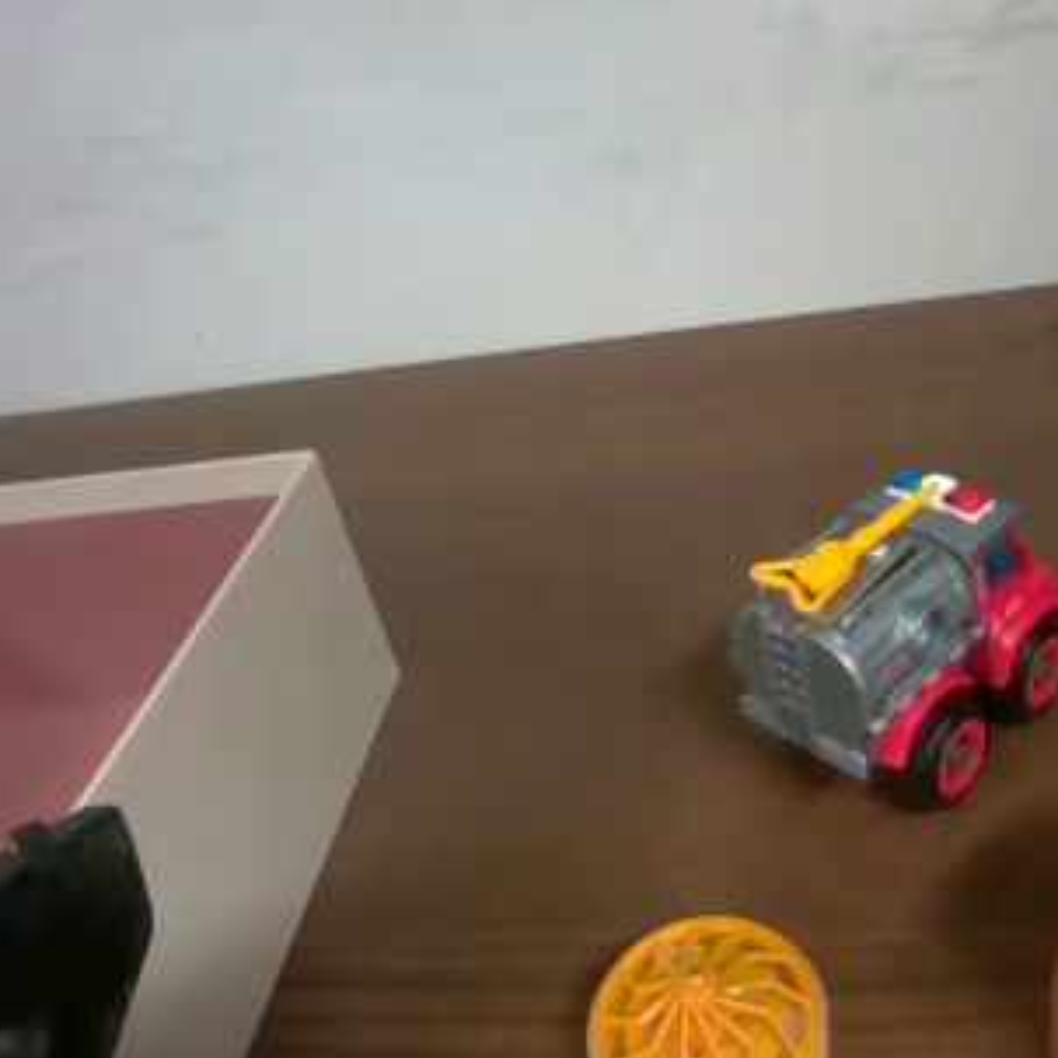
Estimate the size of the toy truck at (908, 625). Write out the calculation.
Real size ≈ 8.5 cm
Edge pixels: (832, 762), (983, 494)
Size in pixels = √((983 − 832)² + (762 − 494)²) = 308 px
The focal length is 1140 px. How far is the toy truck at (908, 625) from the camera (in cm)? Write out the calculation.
Depth = focal length × real size / size in pixels = 1140 × 8.5 / 308 = 31.5 cm
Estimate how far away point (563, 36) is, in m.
0.562
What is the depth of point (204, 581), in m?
0.381
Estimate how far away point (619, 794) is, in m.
0.339
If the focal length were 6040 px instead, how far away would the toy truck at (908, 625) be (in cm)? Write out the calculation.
Depth = focal length × real size / size in pixels = 6040 × 8.5 / 308 = 166.7 cm
